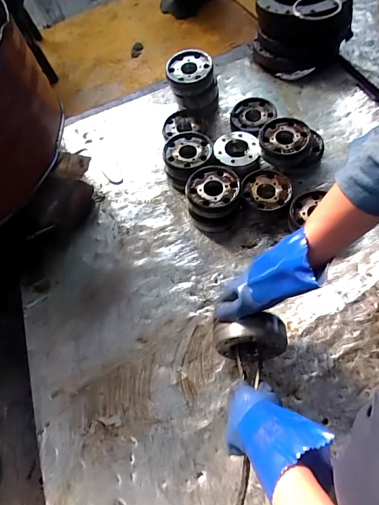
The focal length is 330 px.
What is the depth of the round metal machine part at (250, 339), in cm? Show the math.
Edge pixels: (214, 345), (286, 331)
True span ≈ 12.5 cm
Apparent span = √((286 - 214)² + (345 - 331)²) = 73 px
Distance = focal length × true span / apparent span = 330 × 12.5 / 73 = 56.5 cm
